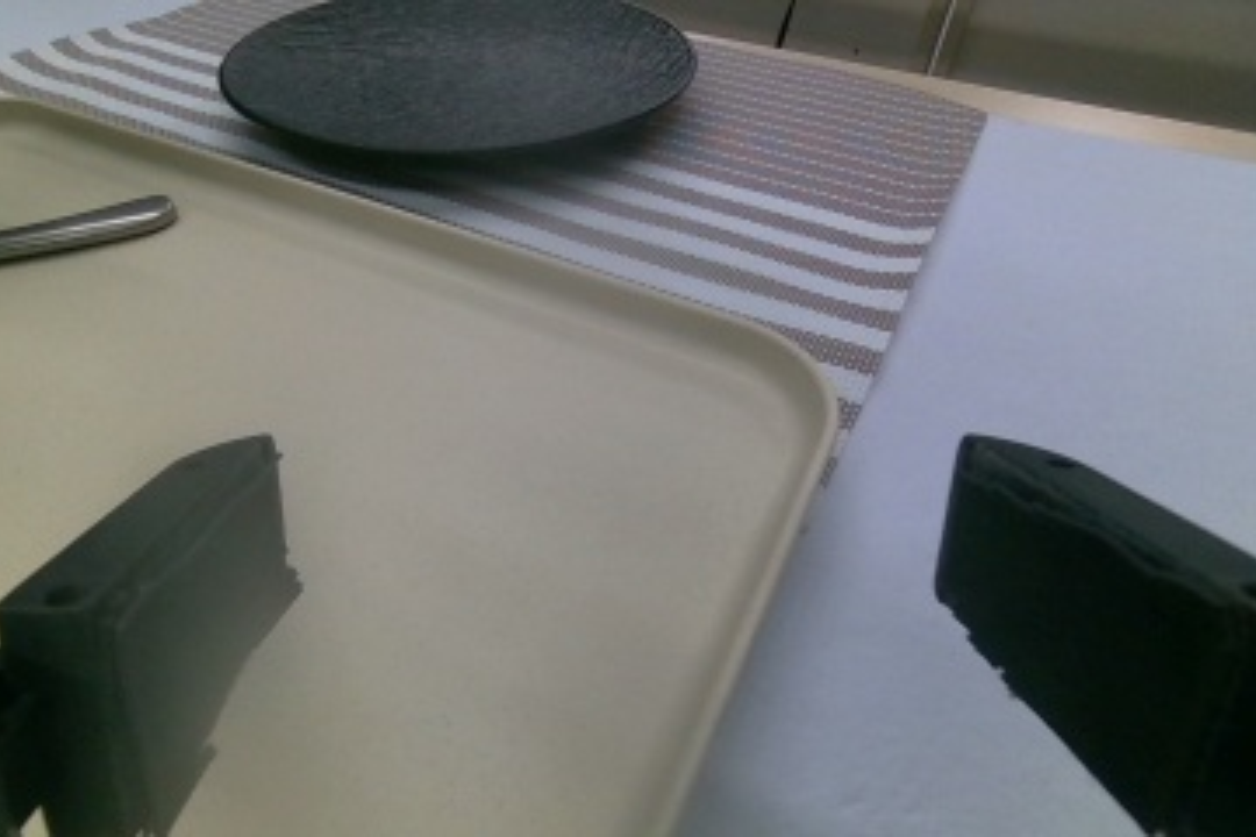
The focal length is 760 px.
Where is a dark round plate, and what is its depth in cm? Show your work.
Location: (399, 78)
Edge pixels: (221, 76), (689, 76)
Apparent size = 689 − 221 = 468 px
Physical size ≈ 19.7 cm
Depth = focal length × physical size ÷ apparent size = 760 × 19.7 ÷ 468 = 32.0 cm
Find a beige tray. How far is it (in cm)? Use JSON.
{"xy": [552, 434], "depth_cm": 19.0}
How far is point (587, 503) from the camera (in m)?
0.174
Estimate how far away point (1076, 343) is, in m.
0.220
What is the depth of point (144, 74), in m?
0.375
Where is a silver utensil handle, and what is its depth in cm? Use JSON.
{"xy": [130, 217], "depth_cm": 25.5}
